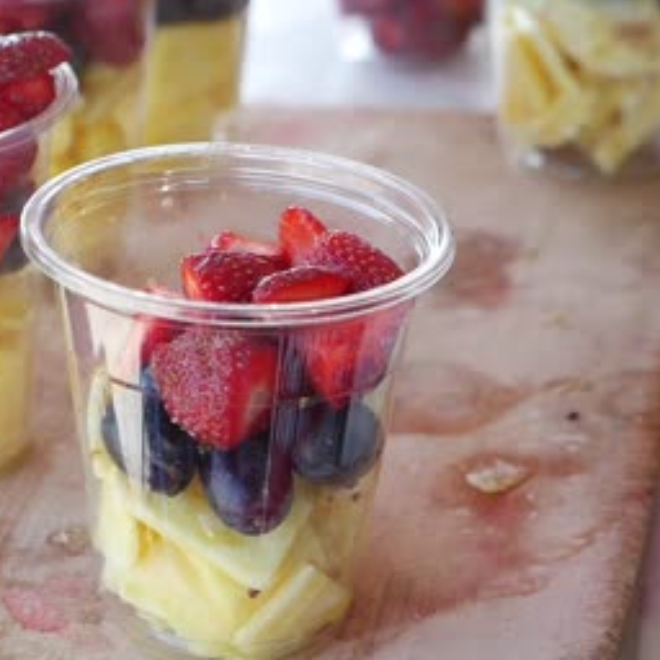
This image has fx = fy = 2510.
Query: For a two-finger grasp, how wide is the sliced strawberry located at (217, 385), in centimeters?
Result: 2.4 cm.
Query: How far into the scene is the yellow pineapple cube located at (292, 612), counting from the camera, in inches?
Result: 22.8 in.
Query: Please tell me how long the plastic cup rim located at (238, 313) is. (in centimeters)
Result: 9.6 cm.
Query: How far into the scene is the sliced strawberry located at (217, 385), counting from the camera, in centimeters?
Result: 54.5 cm.
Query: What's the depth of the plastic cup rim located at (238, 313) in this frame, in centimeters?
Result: 54.2 cm.
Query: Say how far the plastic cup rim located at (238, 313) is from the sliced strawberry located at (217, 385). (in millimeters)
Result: 16 mm.
